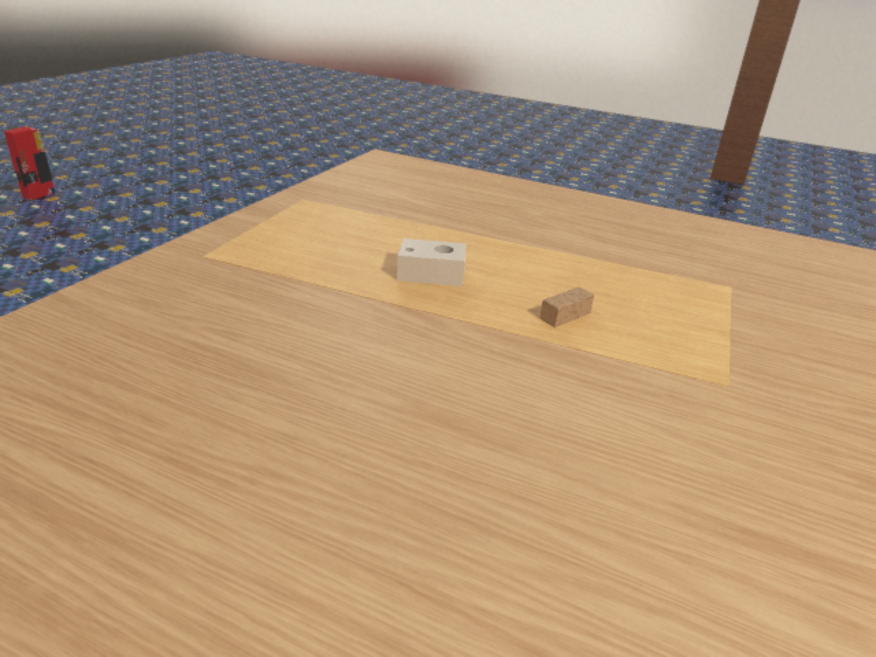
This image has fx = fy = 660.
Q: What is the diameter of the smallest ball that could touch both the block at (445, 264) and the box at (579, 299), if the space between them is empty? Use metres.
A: roughly 0.097 metres
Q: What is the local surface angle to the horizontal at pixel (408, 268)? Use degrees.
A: roughly 90 deg
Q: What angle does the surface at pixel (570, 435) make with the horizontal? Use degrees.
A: roughly 0 deg
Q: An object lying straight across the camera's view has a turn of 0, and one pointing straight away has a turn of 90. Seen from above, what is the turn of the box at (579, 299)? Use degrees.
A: roughly 38 deg
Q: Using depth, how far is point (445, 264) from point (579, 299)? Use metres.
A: roughly 0.145 metres
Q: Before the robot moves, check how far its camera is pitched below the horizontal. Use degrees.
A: roughly 31 deg
